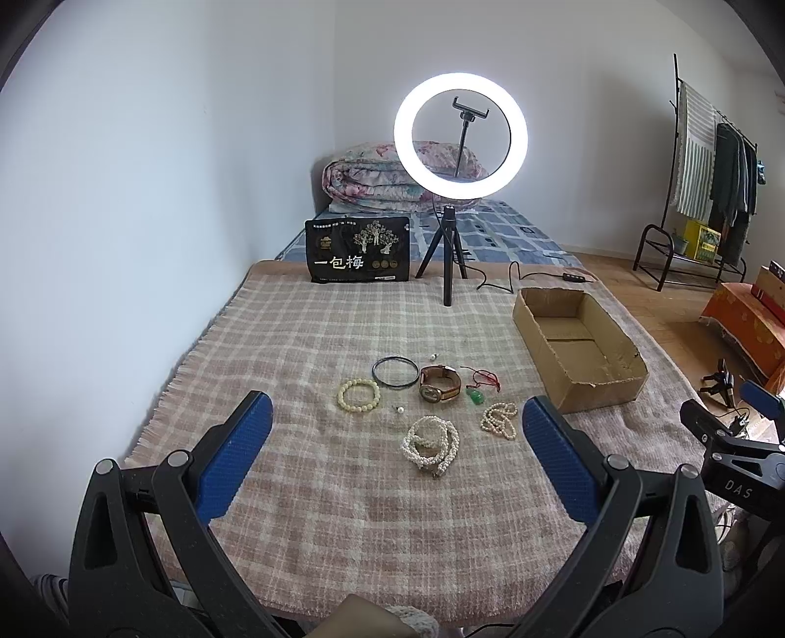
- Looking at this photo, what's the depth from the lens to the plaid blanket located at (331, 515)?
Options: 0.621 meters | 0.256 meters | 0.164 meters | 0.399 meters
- 0.256 meters
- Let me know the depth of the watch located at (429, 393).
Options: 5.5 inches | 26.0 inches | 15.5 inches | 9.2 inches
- 15.5 inches
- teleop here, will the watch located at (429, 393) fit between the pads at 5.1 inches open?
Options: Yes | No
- Yes
